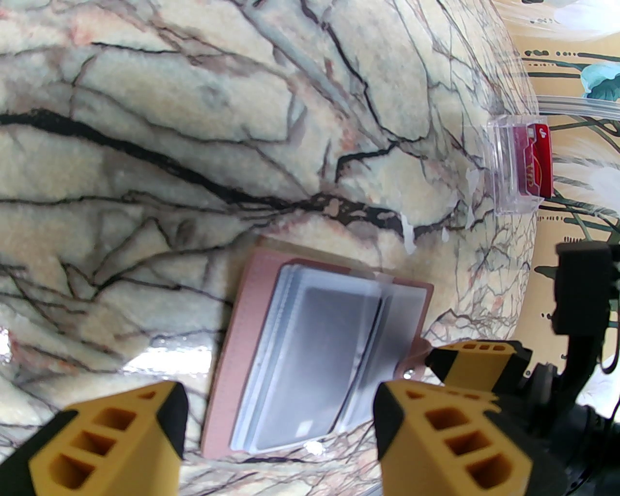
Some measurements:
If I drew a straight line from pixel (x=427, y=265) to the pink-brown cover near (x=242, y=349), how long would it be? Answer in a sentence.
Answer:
My estimate is 153 mm.
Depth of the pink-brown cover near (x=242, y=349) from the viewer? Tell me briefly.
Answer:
Somewhere near 123 mm.
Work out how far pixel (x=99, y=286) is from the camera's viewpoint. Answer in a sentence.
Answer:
I'd say 93 mm.
